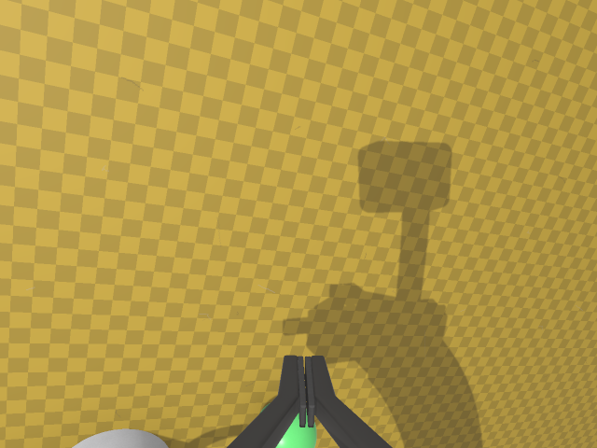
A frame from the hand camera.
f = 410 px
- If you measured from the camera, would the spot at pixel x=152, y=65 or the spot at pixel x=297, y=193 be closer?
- The spot at pixel x=152, y=65 is the nearer one.
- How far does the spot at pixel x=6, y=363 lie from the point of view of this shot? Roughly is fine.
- It's roughly 20 centimeters from the lens.
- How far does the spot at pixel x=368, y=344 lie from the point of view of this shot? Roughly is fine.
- Approximately 29 centimeters.
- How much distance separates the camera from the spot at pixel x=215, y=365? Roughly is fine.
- Somewhere near 25 centimeters.
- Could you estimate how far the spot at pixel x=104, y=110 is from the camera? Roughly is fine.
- That's 17 centimeters.
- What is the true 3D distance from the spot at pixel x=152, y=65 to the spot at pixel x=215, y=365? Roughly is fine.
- About 17 centimeters.
